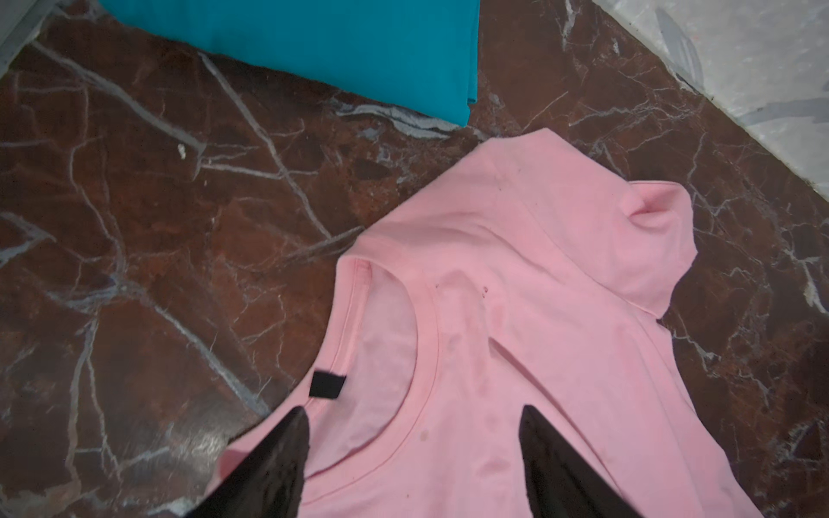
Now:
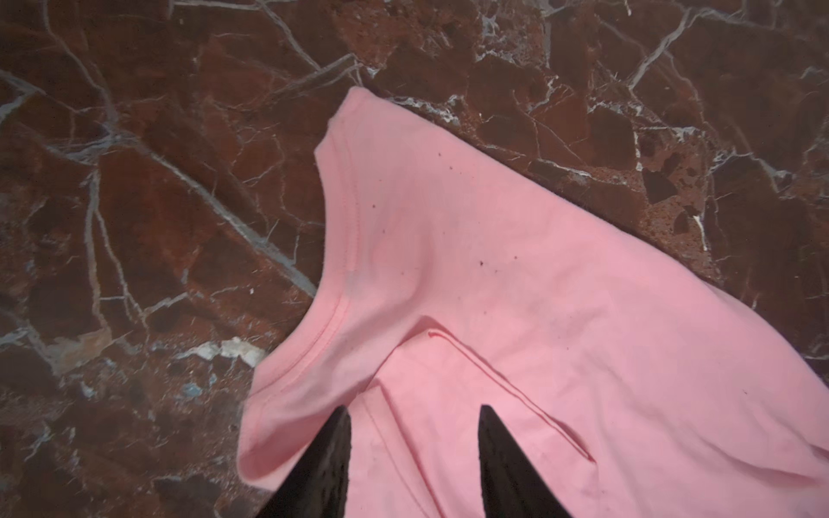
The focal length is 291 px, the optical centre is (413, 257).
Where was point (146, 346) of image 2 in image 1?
[116, 501]
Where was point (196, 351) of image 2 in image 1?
[168, 507]
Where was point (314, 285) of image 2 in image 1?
hidden
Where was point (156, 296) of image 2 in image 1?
[136, 449]
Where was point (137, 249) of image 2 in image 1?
[124, 401]
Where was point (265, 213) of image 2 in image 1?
[259, 371]
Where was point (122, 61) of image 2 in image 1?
[141, 215]
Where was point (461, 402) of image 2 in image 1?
out of view
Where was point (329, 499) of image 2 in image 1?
on the gripper
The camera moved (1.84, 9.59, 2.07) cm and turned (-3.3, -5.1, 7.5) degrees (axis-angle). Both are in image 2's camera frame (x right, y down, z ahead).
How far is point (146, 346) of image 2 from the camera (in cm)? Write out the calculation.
In image 1: (116, 501)
Lens distortion: small, but non-square pixels can throw off triangulation
Depth by eye ≈ 17.4 cm
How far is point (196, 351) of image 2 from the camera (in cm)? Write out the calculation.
In image 1: (168, 507)
Lens distortion: small, but non-square pixels can throw off triangulation
Depth by eye ≈ 17.7 cm
